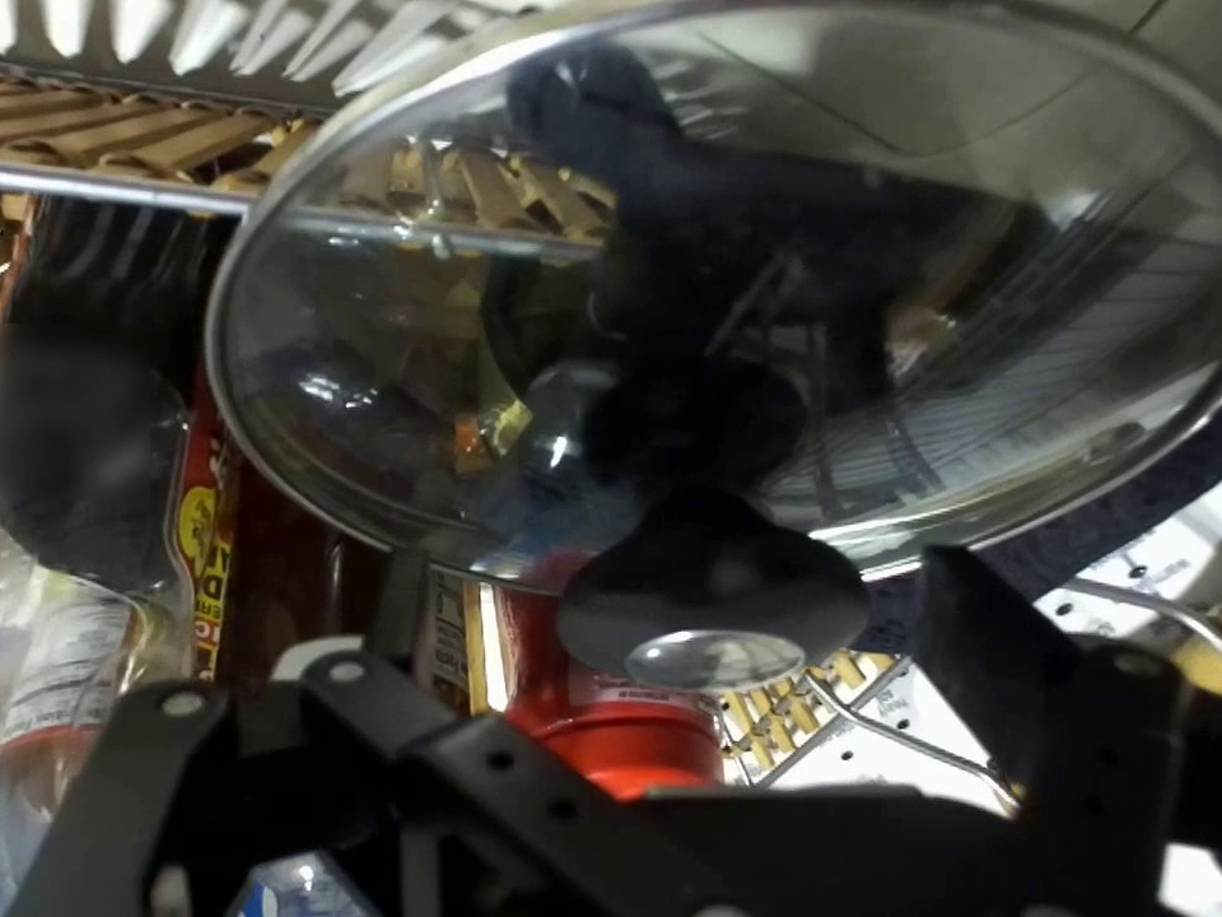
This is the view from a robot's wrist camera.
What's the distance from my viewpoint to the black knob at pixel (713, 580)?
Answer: 14.9 cm
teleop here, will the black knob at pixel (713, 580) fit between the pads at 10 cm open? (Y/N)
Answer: Y
